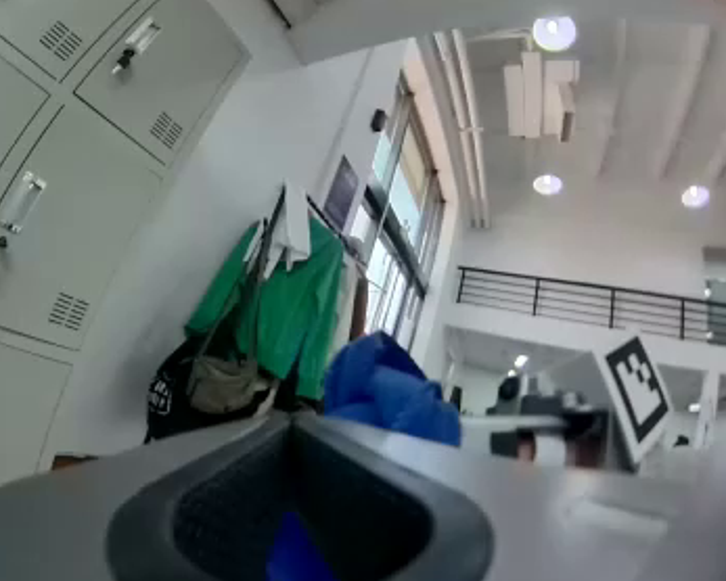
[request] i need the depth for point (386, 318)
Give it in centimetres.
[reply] 414 cm
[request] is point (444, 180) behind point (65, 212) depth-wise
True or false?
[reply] True
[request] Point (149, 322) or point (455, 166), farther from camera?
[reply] Point (455, 166)
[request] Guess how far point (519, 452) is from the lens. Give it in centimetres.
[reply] 14 cm
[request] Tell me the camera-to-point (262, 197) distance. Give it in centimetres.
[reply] 147 cm
